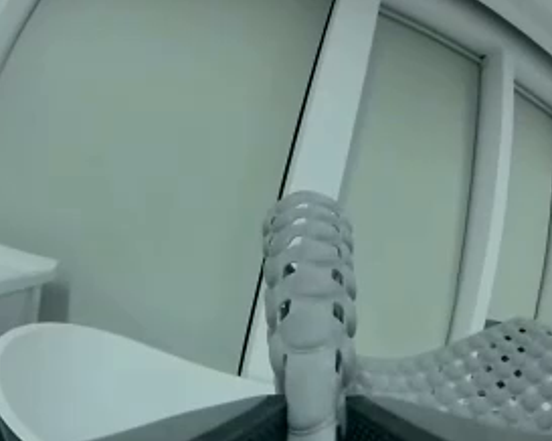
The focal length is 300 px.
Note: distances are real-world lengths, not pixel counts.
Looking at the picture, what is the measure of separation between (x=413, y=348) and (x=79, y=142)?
1.81m

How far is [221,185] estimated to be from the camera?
1284 mm

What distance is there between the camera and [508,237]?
1.50 meters

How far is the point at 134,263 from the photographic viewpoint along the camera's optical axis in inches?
47.30

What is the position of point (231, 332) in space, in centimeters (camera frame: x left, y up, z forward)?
(19.3, -47.1, 123.7)

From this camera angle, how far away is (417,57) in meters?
1.48

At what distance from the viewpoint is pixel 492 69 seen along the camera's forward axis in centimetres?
147.3

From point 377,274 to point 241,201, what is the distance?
69.2cm

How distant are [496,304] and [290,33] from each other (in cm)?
186.0

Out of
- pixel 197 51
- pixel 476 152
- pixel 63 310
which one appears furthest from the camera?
pixel 476 152

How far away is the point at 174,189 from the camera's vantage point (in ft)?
4.11

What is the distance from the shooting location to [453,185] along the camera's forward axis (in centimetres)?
144.8

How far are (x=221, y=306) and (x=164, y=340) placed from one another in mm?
280

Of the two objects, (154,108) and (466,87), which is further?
(466,87)

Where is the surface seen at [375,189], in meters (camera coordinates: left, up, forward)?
(-0.457, 0.150, 1.367)

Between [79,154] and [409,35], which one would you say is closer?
[79,154]

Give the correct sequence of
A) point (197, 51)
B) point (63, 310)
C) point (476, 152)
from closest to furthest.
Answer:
point (63, 310), point (197, 51), point (476, 152)

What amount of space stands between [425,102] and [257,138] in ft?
3.01

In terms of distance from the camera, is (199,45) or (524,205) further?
(524,205)

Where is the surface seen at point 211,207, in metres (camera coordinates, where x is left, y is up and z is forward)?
(0.270, 0.056, 1.270)

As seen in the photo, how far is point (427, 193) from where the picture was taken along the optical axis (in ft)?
4.64

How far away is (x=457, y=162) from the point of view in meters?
1.46

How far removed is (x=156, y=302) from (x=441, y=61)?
193.0 centimetres
